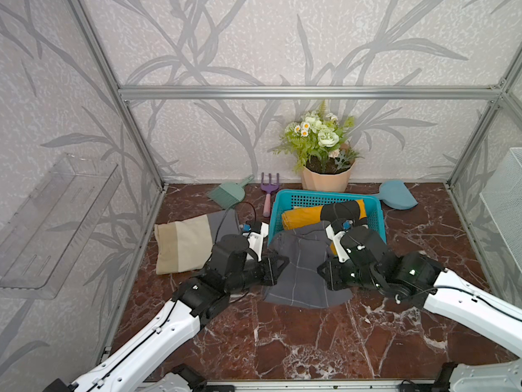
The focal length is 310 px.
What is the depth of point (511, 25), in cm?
83.8
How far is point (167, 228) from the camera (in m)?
1.049
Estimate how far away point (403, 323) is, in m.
0.881
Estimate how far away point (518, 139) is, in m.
0.928
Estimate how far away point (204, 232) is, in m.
1.059
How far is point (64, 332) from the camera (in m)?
0.767
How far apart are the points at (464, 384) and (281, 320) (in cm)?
46.4
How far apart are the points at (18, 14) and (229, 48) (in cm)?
46.2
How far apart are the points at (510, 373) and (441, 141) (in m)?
0.834
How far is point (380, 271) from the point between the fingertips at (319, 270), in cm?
22.5
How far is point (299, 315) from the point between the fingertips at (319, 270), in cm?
22.7
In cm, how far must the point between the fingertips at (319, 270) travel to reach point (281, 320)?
24.2
